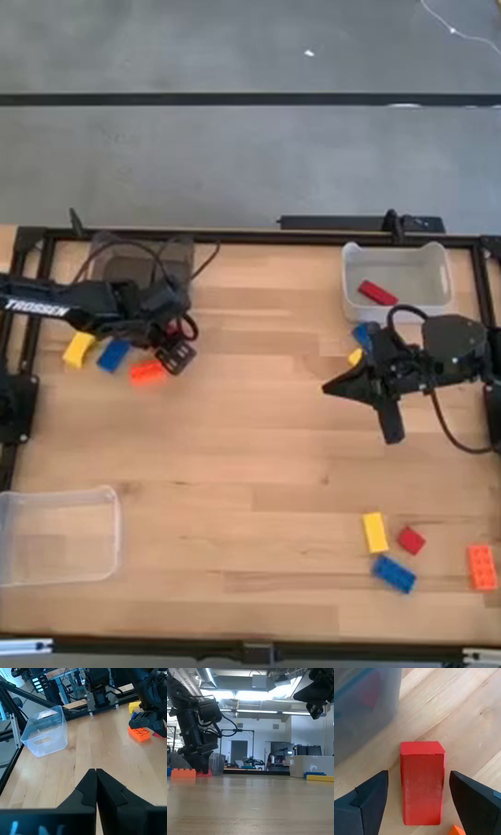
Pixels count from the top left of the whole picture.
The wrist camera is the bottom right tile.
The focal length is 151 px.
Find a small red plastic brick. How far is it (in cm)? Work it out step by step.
Pixel: (422, 781)
Edges: (422, 741), (422, 825)
Size in the image = 825 - 741 = 84 px
Physical size ~ 6.4 cm
Distance = focal length * physical size / size in the image = 151 * 6.4 / 84 = 11.5 cm
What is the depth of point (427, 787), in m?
0.10
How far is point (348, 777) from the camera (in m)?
0.12
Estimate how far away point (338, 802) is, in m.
0.06
